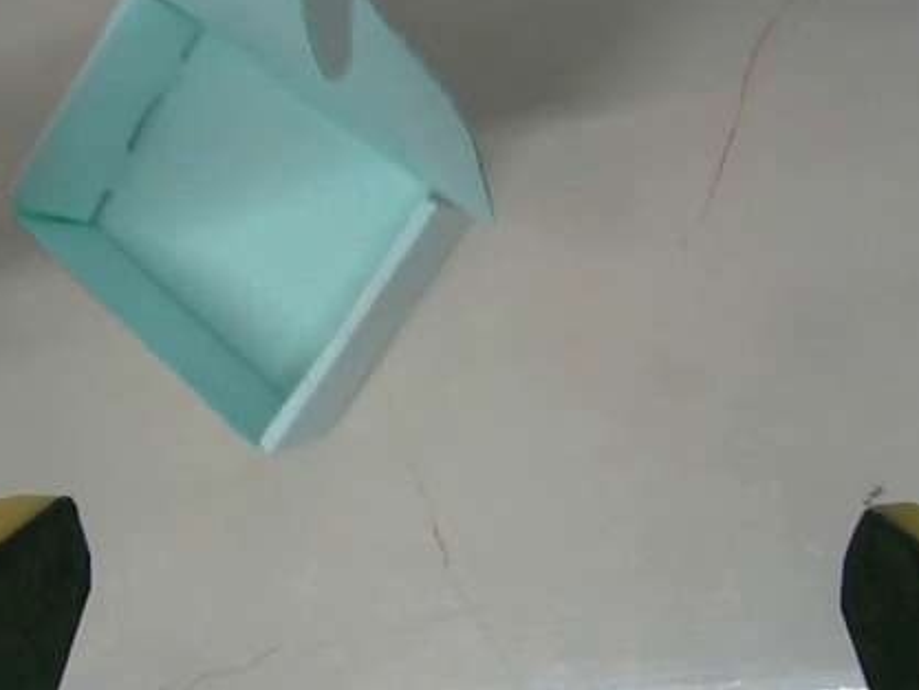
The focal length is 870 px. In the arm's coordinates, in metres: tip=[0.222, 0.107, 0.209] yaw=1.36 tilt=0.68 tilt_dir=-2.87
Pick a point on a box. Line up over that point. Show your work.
Box: at (247, 256)
Where the gripper would land: (680, 409)
Error right in the image: about -0.164 m
Error up in the image: about 0.054 m
Image right, in the arm's axes = (cos(yaw), sin(yaw)) = (cos(1.36), sin(1.36)) = (0.209, 0.978)
Image up, in the arm's axes = (-sin(yaw), cos(yaw)) = (-0.978, 0.209)
Move = error right * image right + error up * image up = -0.164 * (0.209, 0.978) + 0.054 * (-0.978, 0.209) = (-0.087, -0.149) m
New position = tip + move = (0.222, 0.107) + (-0.087, -0.149) = (0.135, -0.042) m
Distance to move = sqrt((-0.087)^2 + (-0.149)^2) = 0.173 m
Lined up to begin with (within 0.02 m)? 0.173 >= 0.02, so no
